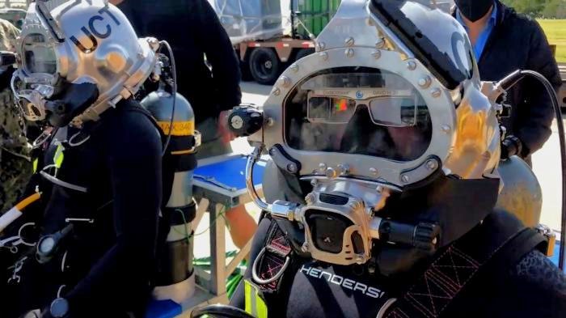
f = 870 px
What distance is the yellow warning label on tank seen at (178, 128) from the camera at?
329 centimetres

